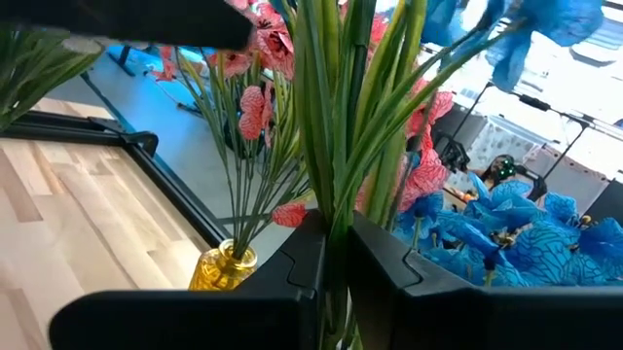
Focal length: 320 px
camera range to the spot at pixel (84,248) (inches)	14.7
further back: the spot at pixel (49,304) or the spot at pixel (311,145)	spot at pixel (49,304)
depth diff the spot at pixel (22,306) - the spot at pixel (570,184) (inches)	-106.8
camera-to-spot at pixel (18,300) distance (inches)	11.4
